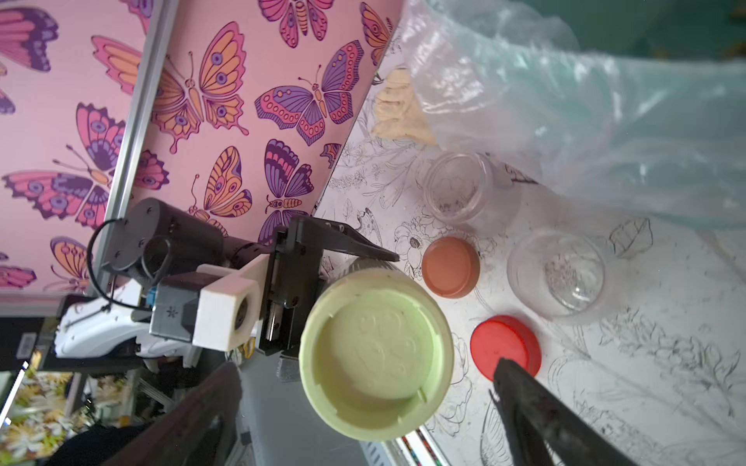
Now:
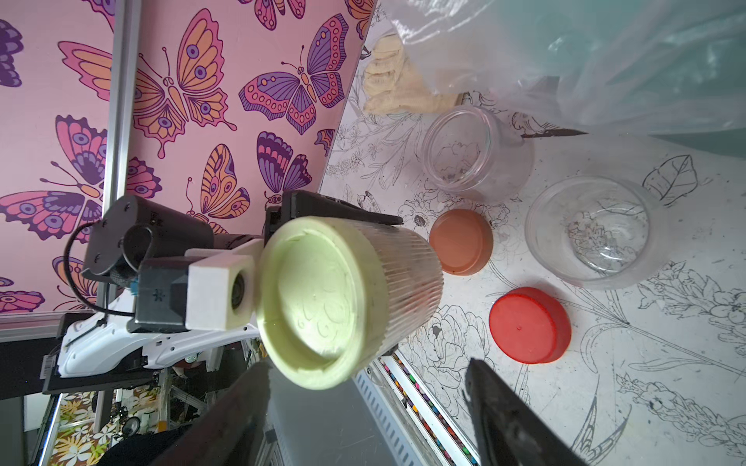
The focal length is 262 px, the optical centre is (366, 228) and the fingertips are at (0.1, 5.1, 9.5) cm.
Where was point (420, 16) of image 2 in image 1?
[438, 96]
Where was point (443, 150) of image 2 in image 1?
[442, 181]
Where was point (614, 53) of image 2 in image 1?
[584, 152]
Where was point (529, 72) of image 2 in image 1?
[519, 146]
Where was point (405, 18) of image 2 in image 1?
[425, 94]
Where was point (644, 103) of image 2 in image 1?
[601, 187]
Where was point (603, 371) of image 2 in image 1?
[565, 397]
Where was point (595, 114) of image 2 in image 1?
[566, 188]
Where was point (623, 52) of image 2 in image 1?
[587, 151]
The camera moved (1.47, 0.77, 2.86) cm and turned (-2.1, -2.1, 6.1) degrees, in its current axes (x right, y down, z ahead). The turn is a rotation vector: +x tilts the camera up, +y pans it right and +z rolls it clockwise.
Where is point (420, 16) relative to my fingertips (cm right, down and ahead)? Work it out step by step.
Same point in image 1: (438, 96)
Lens distortion: small
Corrected for the turn = (438, 96) rotated by (2.1, 2.1, -6.1) degrees = (435, 75)
Shift in y = 75 - 16 = 59 px
Pixels from centre = 75 - 228 = -153 px
Depth = (focal length × move down - pixels from centre × move ahead) / shift = (262 × 0.77 - (-153) × 2.86) / 59 = (201.74 - (-437.58)) / 59 = 639.32 / 59 = 10.8 cm
Right of the camera ≈ 2.2 cm
Down from the camera ≈ -8.1 cm
Offset = (right, down, depth) - fingertips = (2.2, -8.1, 10.8) - (0.1, 5.1, 9.5) = (2.1, -13.2, 1.3) cm
Between the fingers? no
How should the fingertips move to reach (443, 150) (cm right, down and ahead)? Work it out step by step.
Same point in image 1: (442, 181)
Lens distortion: small, but non-square pixels can throw off triangulation
Depth ≈ 27.9 cm
Right of the camera ≈ 8.2 cm
Down from the camera ≈ -7.8 cm
Offset = (right, down, depth) - fingertips = (8.2, -7.8, 27.9) - (0.1, 5.1, 9.5) = (8.1, -12.9, 18.4) cm
Between the fingers? no
